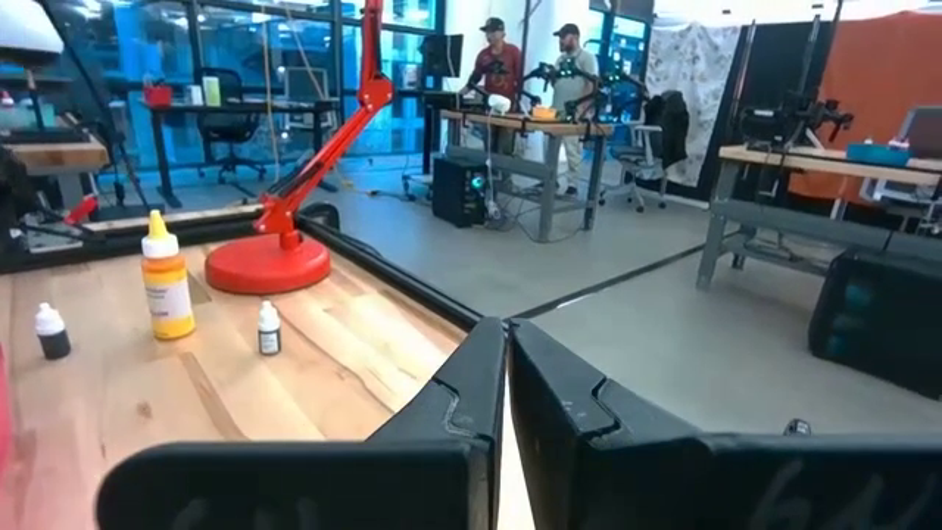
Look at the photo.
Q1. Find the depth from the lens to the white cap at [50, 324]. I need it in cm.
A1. 40.1 cm

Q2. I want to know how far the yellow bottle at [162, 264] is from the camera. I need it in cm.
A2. 42.6 cm

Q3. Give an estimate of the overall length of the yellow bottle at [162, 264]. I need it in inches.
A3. 4.6 in

